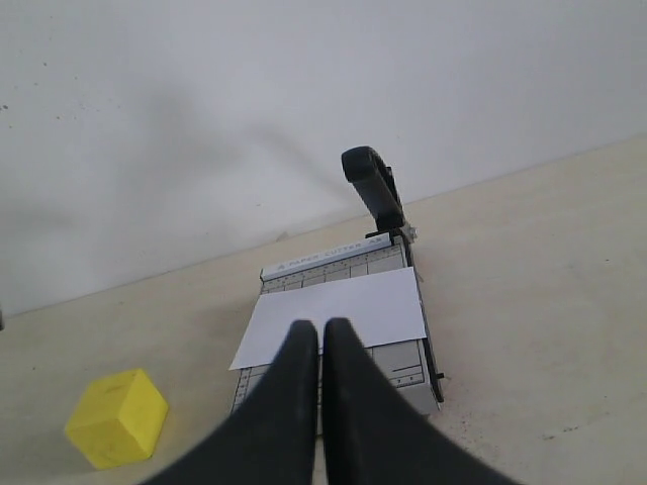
* **nearer of the spot at pixel (413, 220) and the spot at pixel (438, 453):** The spot at pixel (438, 453).
* **shallower of the spot at pixel (56, 311) and the spot at pixel (599, 92):** The spot at pixel (599, 92).
* **the spot at pixel (204, 434) vs the spot at pixel (284, 208) closest:** The spot at pixel (204, 434).
* **distance from camera to the spot at pixel (389, 468):** 2.4 inches.
